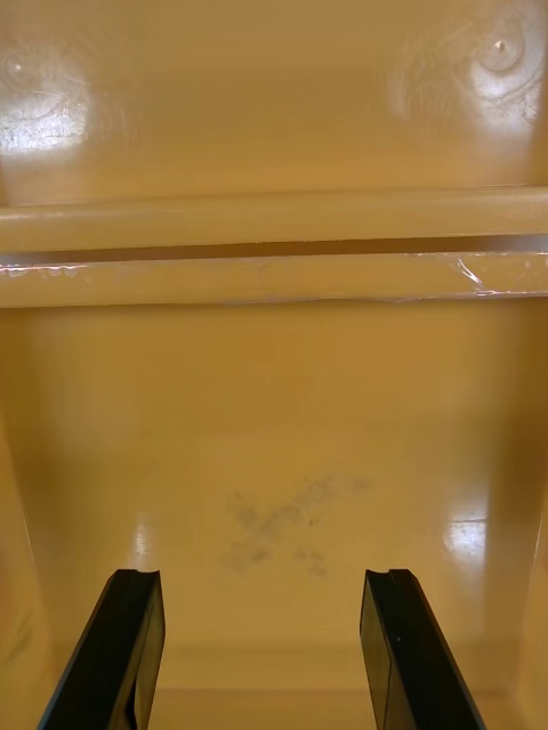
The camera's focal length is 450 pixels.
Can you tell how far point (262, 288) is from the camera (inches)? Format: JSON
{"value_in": 6}

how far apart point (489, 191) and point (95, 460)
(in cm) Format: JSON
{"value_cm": 22}

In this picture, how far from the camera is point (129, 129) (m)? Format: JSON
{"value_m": 0.20}

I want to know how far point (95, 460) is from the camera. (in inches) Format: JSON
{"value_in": 10}

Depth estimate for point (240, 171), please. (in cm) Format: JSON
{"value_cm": 20}

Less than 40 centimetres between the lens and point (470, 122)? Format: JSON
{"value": true}

